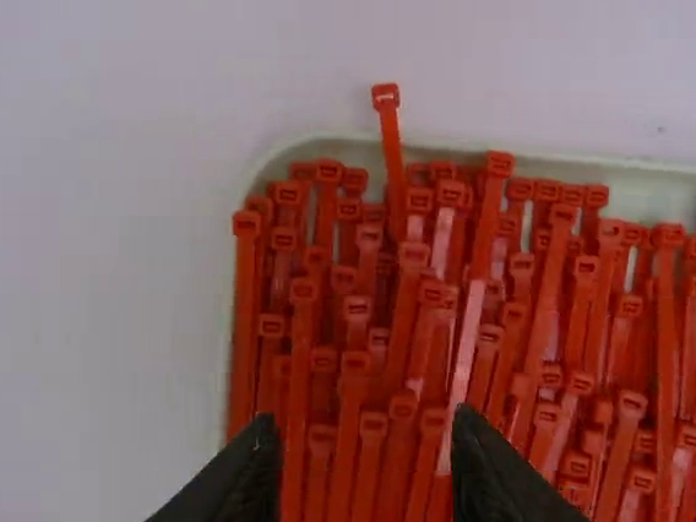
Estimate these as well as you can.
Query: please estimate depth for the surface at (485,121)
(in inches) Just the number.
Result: 7.0
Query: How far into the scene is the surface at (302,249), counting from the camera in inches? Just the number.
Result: 6.5
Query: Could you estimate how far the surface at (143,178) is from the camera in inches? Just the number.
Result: 7.0
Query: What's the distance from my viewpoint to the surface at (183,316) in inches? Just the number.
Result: 6.9
